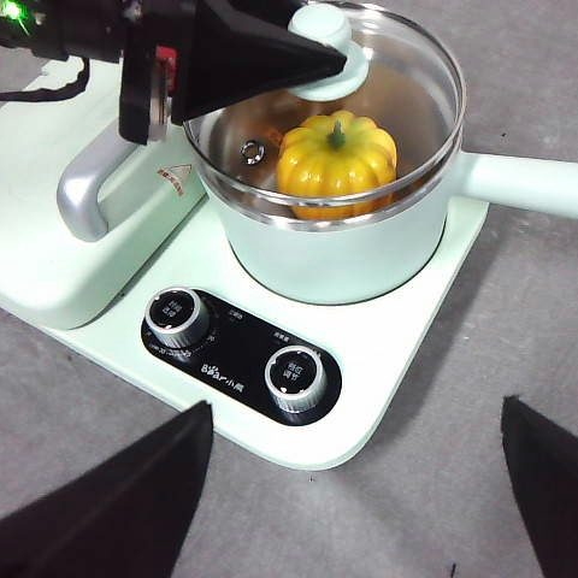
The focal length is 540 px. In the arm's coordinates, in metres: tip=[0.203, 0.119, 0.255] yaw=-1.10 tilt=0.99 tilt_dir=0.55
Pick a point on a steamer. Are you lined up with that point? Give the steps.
Steamer: pixel (332, 259)
Where the gripper would land if it went straight down: (394, 572)
Offset right in the image ≈ -0.027 m
Offset up in the image ≈ 0.139 m
Image right, in the arm's axes = (cos(yaw), sin(yaw)) = (cos(-1.10), sin(-1.10)) = (0.454, -0.891)
Image up, in the arm's axes = (-sin(yaw), cos(yaw)) = (0.891, 0.454)
Move = offset right × image right + offset up × image up = -0.027 × (0.454, -0.891) + 0.139 × (0.891, 0.454) = (0.112, 0.087) m
Goal = tip + move = (0.203, 0.119) + (0.112, 0.087) = (0.315, 0.206) m
Distance to move = √(0.112² + 0.087²) = 0.142 m
Lined up (within 0.02 m)? 0.142 ≥ 0.02, so no
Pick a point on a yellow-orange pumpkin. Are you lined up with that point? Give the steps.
Yellow-orange pumpkin: pixel (335, 163)
Where the gripper would land if it went straight down: (394, 572)
Offset right in the image ≈ -0.027 m
Offset up in the image ≈ 0.210 m
Image right, in the arm's axes = (cos(yaw), sin(yaw)) = (cos(-1.10), sin(-1.10)) = (0.454, -0.891)
Image up, in the arm's axes = (-sin(yaw), cos(yaw)) = (0.891, 0.454)
Move = offset right × image right + offset up × image up = -0.027 × (0.454, -0.891) + 0.210 × (0.891, 0.454) = (0.175, 0.119) m
Goal = tip + move = (0.203, 0.119) + (0.175, 0.119) = (0.378, 0.238) m
Distance to move = √(0.175² + 0.119²) = 0.212 m
Lined up (within 0.02 m)? 0.212 ≥ 0.02, so no
